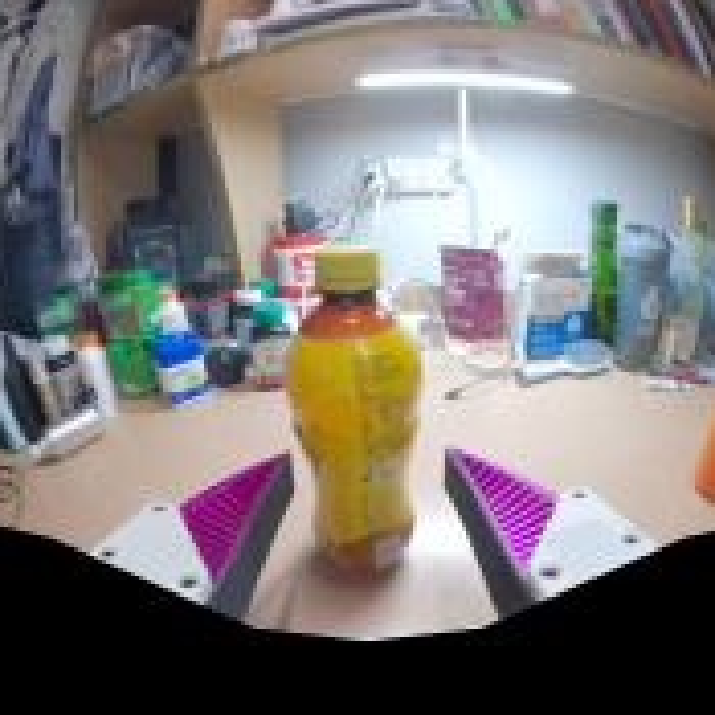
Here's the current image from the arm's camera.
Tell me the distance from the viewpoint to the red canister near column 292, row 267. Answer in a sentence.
It's roughly 0.593m from the lens.
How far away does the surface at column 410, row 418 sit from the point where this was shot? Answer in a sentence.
The depth is 0.168m.
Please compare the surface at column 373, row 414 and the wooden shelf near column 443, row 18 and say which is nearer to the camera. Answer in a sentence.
I'd say the surface at column 373, row 414.
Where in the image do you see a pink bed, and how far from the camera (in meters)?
I can't see the pink bed here.
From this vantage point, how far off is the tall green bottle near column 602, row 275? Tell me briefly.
Somewhere near 0.468m.
